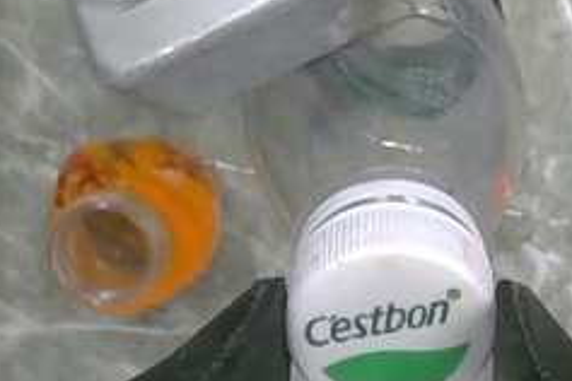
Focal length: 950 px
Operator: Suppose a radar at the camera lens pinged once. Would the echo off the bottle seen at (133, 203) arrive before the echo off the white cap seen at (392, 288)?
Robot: no
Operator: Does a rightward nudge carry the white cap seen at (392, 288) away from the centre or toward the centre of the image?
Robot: away from the centre
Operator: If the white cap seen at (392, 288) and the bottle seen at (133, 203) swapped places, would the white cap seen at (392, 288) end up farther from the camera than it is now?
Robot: yes
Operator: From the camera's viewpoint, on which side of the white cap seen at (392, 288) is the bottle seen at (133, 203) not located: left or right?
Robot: right
